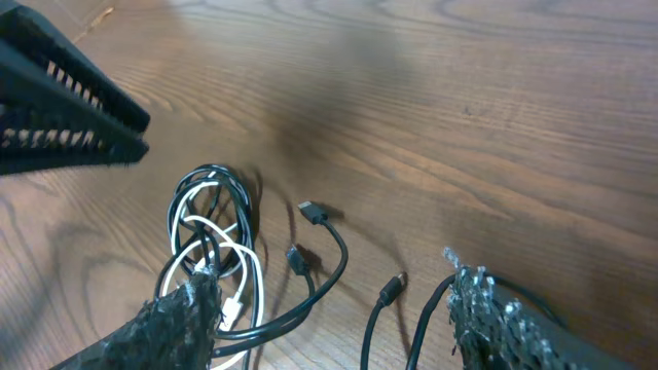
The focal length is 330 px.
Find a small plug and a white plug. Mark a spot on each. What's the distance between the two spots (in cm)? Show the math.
Small plug: pixel (394, 288), depth ≈ 24.5 cm
White plug: pixel (231, 308), depth ≈ 28.3 cm
Gap in the image plane ≈ 13.4 cm
Depth gap = 28.3 - 24.5 = 3.8 cm
Straight-line distance = sqrt(gap in the image plane^2 + depth gap^2) = sqrt(13.4^2 + 3.8^2) = 13.9 cm
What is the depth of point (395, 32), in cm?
40.2
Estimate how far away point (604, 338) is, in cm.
19.3
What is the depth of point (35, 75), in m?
0.14
